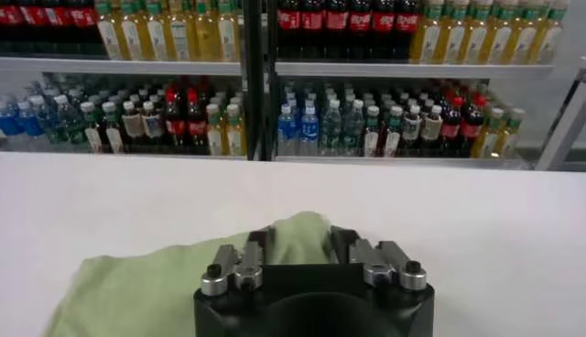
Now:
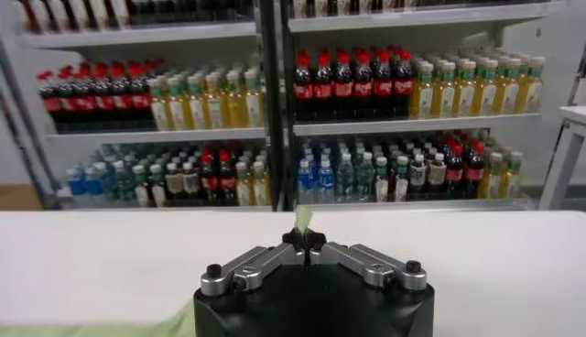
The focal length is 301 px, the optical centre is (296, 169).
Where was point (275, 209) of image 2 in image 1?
[251, 159]
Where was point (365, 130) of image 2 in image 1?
[357, 73]
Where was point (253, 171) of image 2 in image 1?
[226, 116]
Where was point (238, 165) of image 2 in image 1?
[209, 107]
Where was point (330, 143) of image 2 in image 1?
[316, 87]
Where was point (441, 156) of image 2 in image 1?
[439, 108]
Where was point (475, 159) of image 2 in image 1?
[474, 114]
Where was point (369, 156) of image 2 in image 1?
[360, 104]
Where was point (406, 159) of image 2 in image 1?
[400, 110]
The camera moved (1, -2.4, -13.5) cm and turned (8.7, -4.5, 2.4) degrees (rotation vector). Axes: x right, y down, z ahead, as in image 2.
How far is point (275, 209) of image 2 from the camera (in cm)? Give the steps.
In image 1: (251, 159)
Lens distortion: small
With the camera's turn undone = (251, 159) rotated by (-8.7, 4.5, -2.4) degrees = (275, 206)
Parallax in y = 206 − 209 = -3 px, too small to triangulate
Estimated depth ≈ 112.2 cm
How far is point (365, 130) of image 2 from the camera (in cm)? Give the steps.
In image 1: (357, 73)
Lens distortion: small
With the camera's turn undone = (357, 73) rotated by (-8.7, 4.5, -2.4) degrees = (376, 117)
Parallax in y = 117 − 130 = -13 px
Pixels from centre = 117 − 169 = -52 px
Depth = (focal length × move down − pixels from centre × move ahead) / parallax = (301 × (-2.4) − (-52) × (-13.5)) / (-13) = (-722.4 − 702) / (-13) = -1424.4 / (-13) = 109.6 cm
